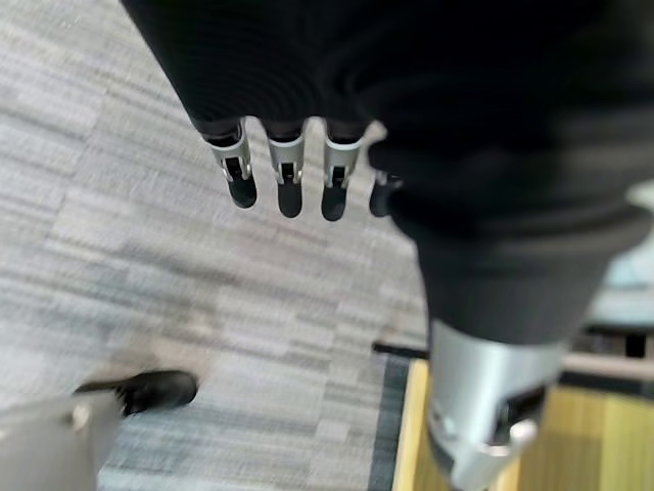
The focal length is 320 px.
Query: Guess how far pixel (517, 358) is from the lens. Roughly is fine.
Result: I'd say 65 mm.
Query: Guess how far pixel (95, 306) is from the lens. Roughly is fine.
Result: I'd say 492 mm.
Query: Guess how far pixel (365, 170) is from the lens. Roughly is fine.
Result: I'd say 708 mm.
